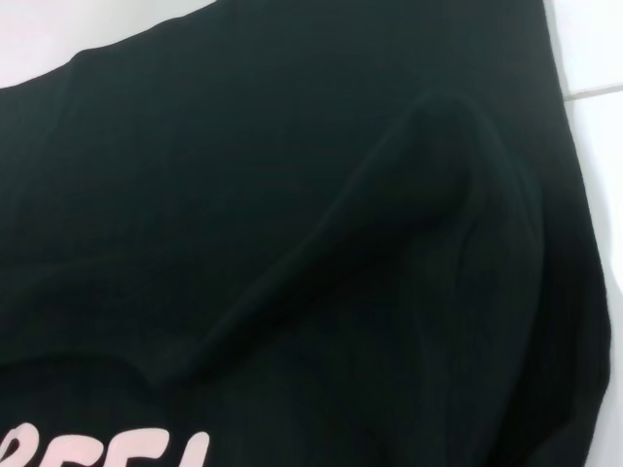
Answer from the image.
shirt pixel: (243, 195)
